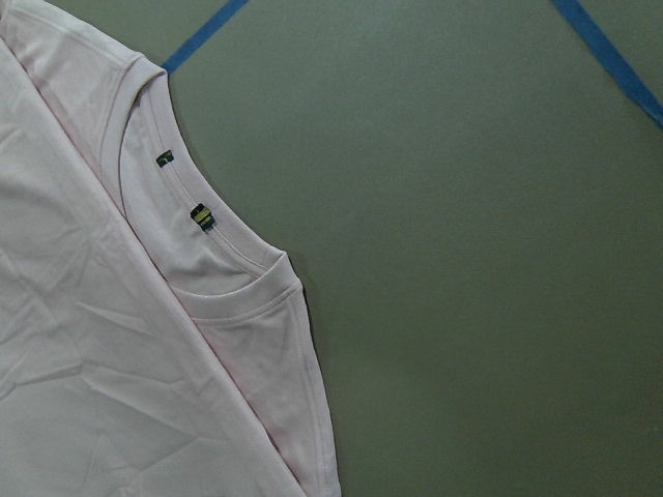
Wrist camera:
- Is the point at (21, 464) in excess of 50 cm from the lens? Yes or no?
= no
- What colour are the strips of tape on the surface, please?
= Blue
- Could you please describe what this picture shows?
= A folded, pale garment with a round neckline and small dark labels inside it lies on a plain flat surface marked with strips of tape.
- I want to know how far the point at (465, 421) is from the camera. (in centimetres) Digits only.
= 27.3
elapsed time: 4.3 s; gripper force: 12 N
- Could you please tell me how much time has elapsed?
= 4.3 s
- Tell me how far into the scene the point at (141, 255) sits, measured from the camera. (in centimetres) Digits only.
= 33.5
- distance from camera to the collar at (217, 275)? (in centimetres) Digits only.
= 32.1
